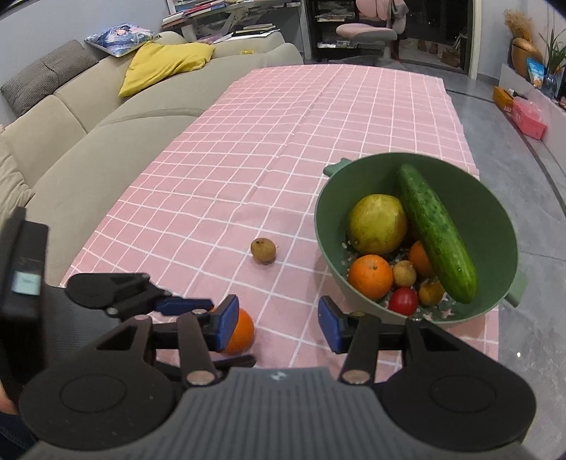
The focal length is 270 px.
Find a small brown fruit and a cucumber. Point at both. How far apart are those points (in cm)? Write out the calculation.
Small brown fruit: pixel (264, 251), depth ~ 28.9 cm
Cucumber: pixel (451, 261), depth ~ 18.6 cm
Gap across the image ~ 15.8 cm
Depth gap = 28.9 - 18.6 = 10.3 cm
Total distance = sqrt(gap across the image**2 + depth gap**2) = sqrt(15.8**2 + 10.3**2) = 18.9 cm
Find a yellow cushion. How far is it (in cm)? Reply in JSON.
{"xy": [154, 63], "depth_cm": 99.8}
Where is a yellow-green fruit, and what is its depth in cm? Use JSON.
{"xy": [378, 219], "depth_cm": 24.3}
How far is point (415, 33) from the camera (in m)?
2.45
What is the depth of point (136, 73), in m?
0.98
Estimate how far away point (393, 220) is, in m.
0.24
